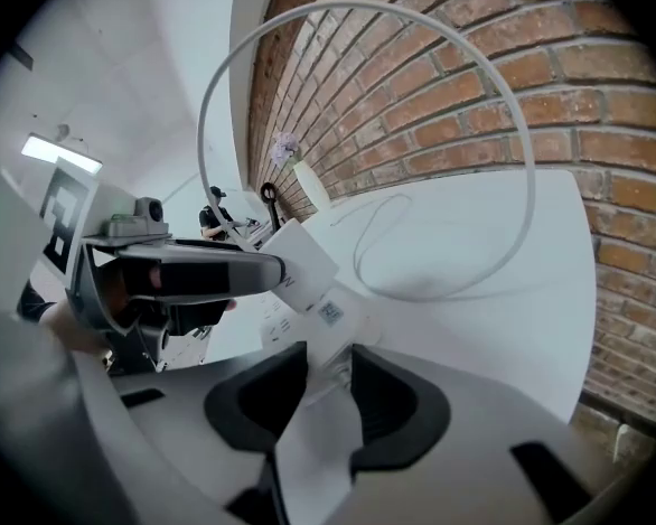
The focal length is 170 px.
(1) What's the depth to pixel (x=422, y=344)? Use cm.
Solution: around 10.4 cm
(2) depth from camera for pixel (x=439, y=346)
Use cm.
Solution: around 9.6 cm
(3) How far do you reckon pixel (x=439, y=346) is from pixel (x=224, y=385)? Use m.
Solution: around 0.125 m
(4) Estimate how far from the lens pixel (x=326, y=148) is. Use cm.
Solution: around 56.9 cm
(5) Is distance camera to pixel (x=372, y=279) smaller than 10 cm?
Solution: no
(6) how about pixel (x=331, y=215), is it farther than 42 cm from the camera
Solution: yes
